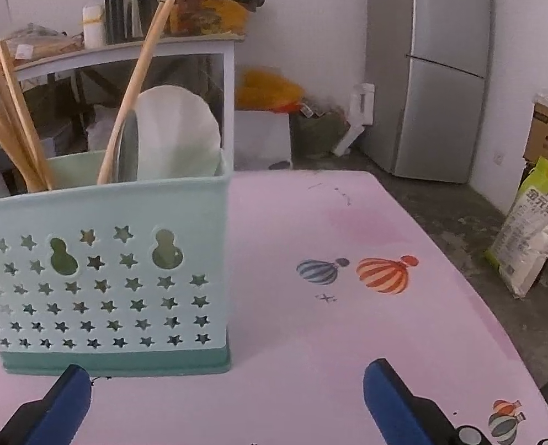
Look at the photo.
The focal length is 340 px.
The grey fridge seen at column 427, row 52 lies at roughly 61.1 in from the camera.
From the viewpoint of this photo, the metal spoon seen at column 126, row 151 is 6.5 in away.
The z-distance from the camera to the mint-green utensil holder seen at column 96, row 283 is 6.5 in.
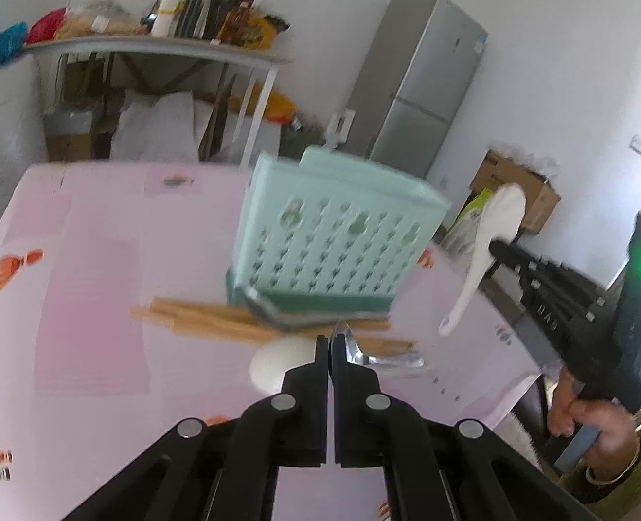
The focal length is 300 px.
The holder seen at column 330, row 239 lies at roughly 9.7 in from the camera.
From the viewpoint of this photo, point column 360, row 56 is 78.4 in away.
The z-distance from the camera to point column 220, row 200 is 16.2 in.
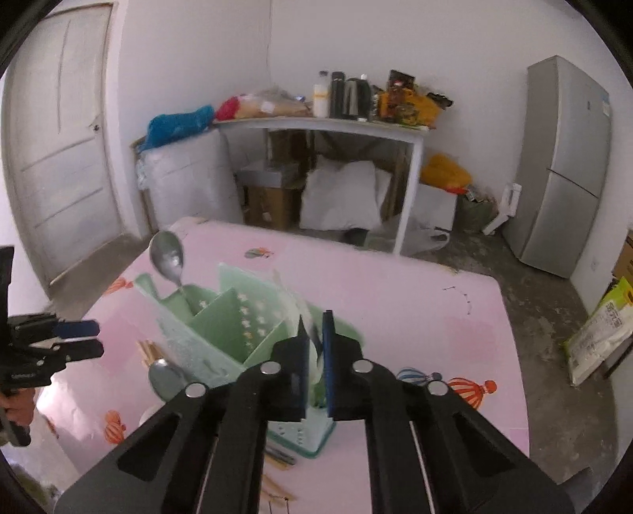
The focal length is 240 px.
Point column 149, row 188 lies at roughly 36.9 in from the camera.
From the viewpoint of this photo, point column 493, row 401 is 8.1 in away.
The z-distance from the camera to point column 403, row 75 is 50.1 in.
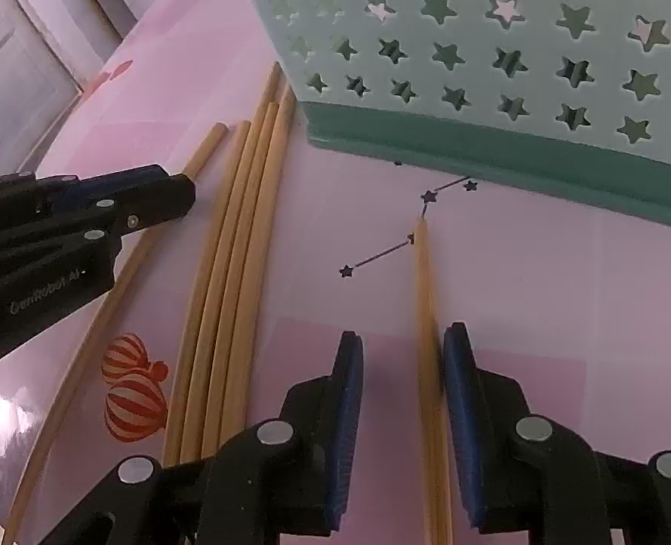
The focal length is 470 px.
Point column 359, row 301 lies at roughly 5.8 in from the camera.
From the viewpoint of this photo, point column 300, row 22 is 5.3 in away.
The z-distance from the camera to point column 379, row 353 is 5.4 in.
